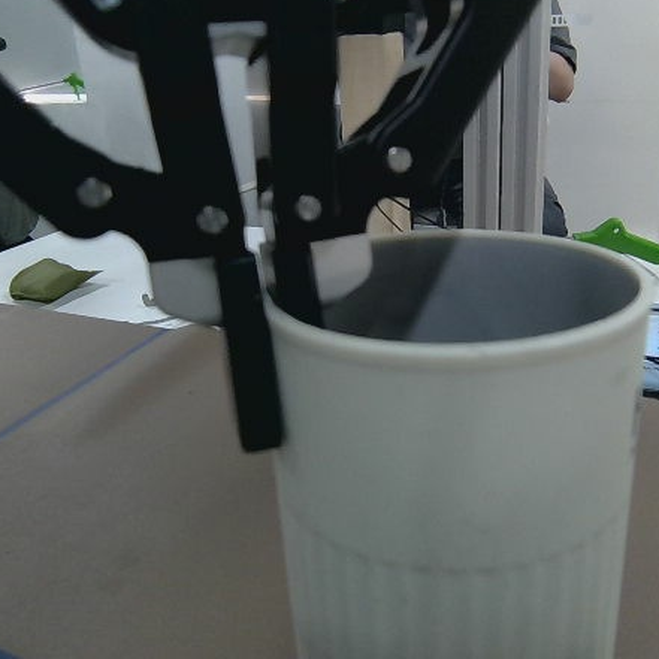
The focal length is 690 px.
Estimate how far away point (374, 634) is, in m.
0.129
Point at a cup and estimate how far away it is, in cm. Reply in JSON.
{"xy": [458, 456], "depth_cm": 11.3}
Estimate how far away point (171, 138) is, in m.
0.118
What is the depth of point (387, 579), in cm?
12.4
